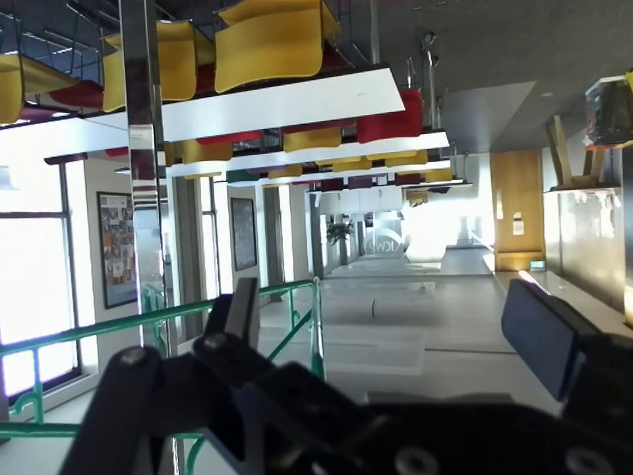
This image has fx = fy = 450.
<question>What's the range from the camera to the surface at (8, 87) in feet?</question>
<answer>6.8 ft.</answer>
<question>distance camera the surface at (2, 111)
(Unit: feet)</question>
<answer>6.8 ft.</answer>
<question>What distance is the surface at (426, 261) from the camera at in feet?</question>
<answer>24.0 ft.</answer>
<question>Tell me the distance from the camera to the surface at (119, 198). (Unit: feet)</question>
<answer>15.9 ft.</answer>
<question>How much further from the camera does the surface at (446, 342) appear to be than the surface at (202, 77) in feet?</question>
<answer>9.8 ft.</answer>
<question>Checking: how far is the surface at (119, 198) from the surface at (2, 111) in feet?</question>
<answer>9.4 ft.</answer>
